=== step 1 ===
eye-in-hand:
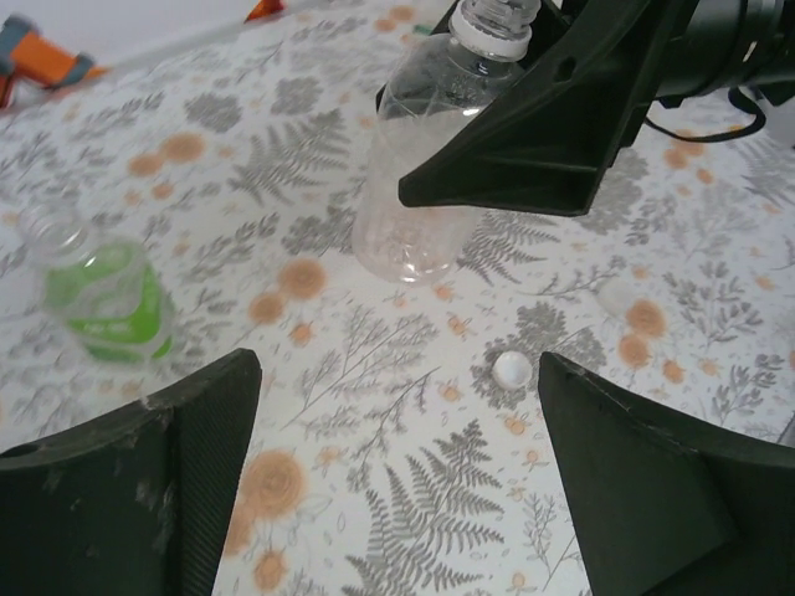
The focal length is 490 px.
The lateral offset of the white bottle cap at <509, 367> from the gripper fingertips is 9 cm to the right.
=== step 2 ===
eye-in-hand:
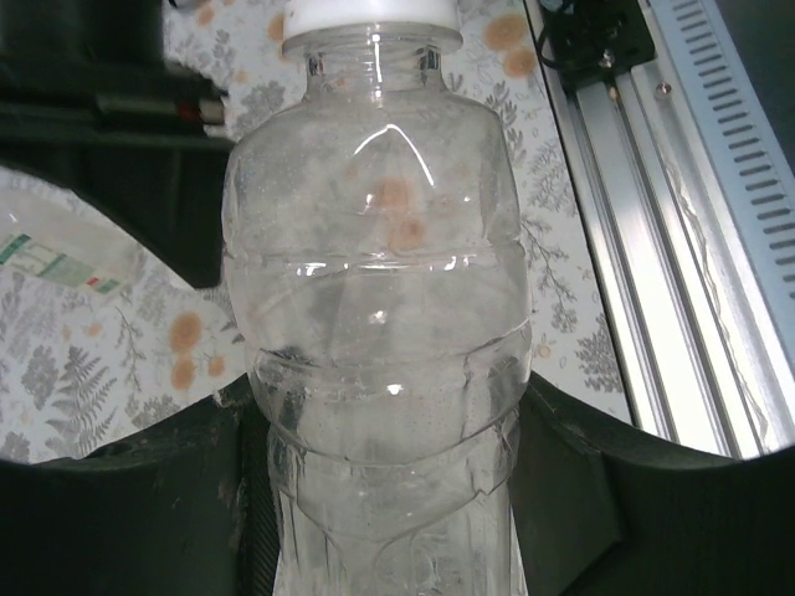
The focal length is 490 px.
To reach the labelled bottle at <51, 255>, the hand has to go left.
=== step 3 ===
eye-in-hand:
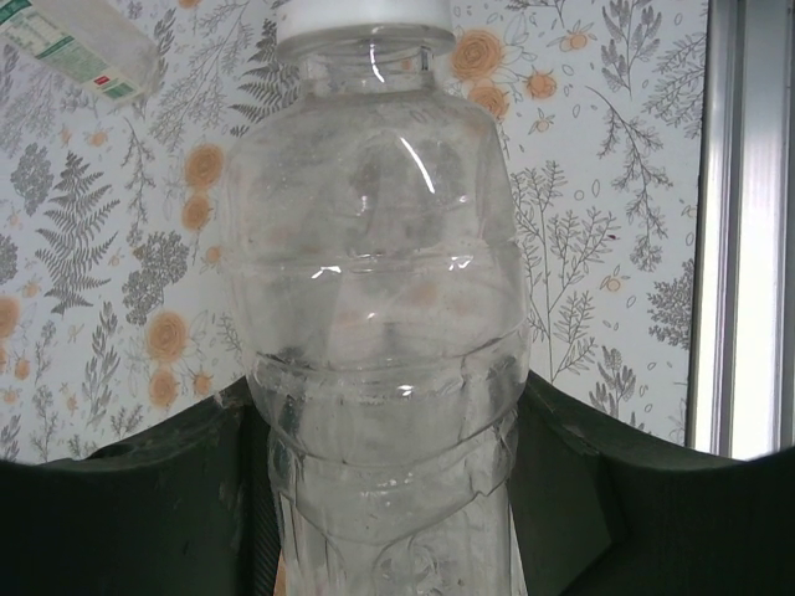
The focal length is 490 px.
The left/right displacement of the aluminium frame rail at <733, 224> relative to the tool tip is 20 cm to the right.
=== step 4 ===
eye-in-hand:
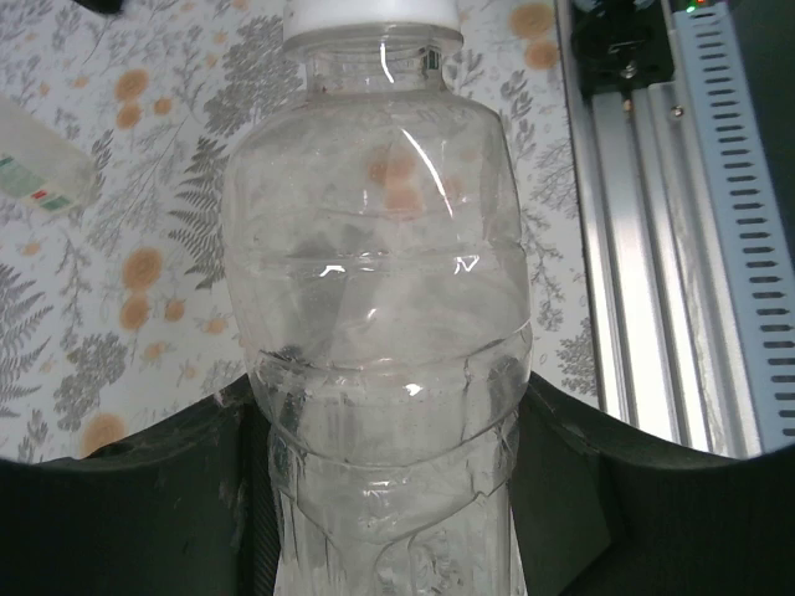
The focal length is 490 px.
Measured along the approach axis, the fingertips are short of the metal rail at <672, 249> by 17 cm.
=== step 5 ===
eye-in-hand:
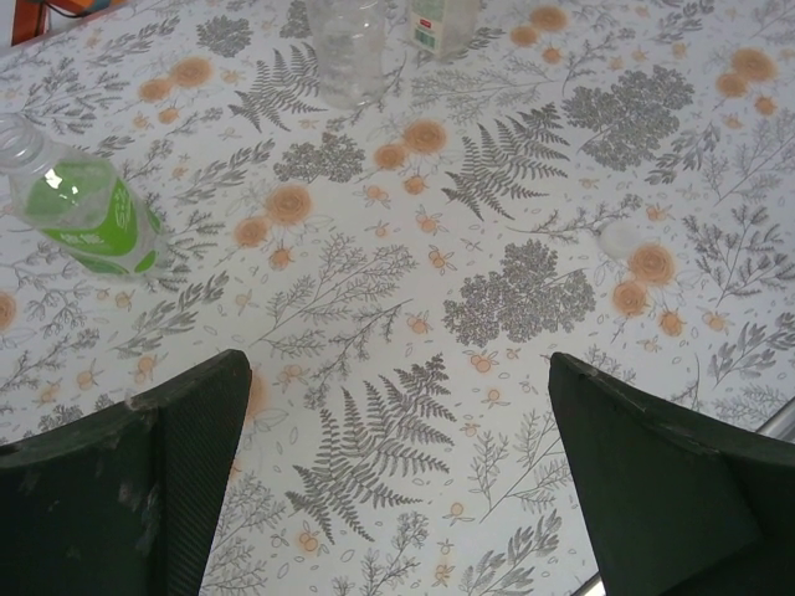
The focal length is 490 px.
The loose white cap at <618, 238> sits 35 cm from the gripper's fingertips.
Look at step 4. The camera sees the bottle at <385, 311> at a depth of 7 cm.
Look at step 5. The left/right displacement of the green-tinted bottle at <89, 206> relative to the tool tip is 20 cm to the left.
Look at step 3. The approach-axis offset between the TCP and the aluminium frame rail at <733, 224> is 14 cm.
